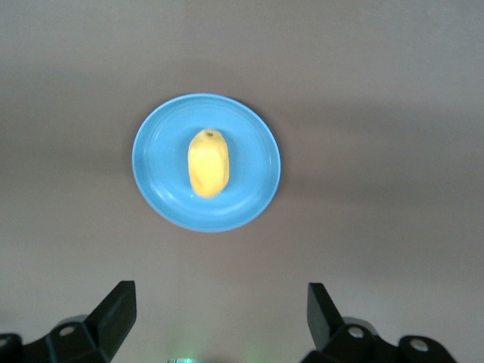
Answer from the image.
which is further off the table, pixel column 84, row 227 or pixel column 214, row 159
pixel column 214, row 159
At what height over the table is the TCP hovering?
261 millimeters
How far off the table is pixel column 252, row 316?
0 millimeters
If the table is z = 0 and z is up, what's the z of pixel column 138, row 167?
20 millimeters
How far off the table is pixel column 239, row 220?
18 millimeters
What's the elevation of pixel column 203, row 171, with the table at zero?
58 millimeters
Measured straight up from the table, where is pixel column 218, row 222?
16 millimeters
